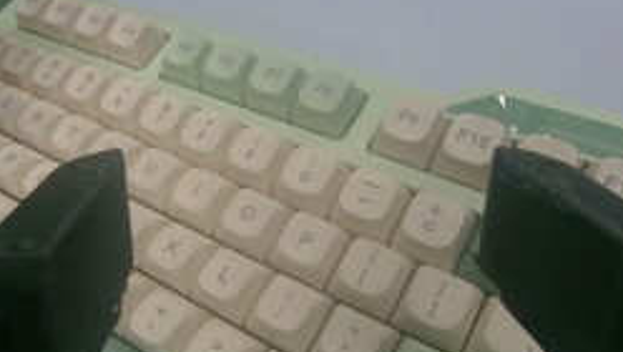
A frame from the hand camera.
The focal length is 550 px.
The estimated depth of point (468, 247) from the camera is 142 millimeters.
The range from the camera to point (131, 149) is 174 millimeters.
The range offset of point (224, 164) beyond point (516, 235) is 73 millimeters.
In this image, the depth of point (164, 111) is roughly 177 millimeters.
